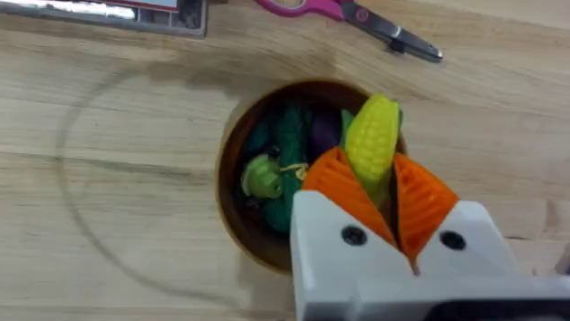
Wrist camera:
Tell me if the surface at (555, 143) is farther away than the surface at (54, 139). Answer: yes
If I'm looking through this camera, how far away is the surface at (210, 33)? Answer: 0.314 m
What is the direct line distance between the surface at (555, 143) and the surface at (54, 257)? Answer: 0.520 m
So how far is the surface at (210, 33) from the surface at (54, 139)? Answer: 0.169 m
